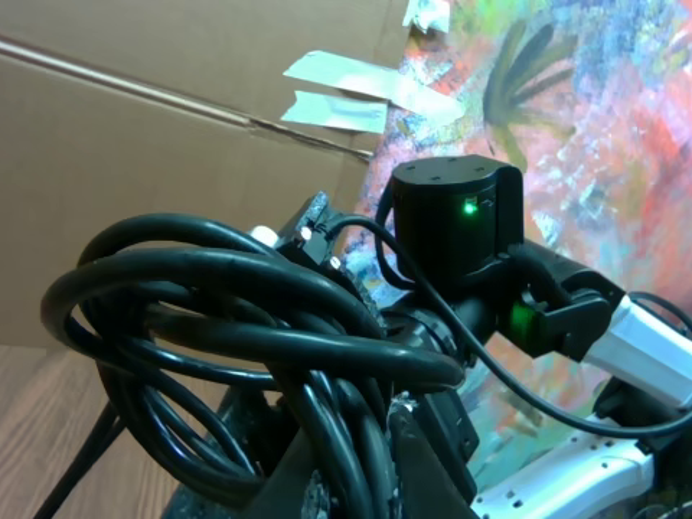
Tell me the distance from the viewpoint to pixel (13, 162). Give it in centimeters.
About 67.9 centimeters.

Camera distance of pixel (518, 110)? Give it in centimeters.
About 91.1 centimeters.

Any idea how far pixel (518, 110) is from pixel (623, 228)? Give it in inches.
About 17.4 inches.

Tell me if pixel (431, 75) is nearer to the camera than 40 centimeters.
No.

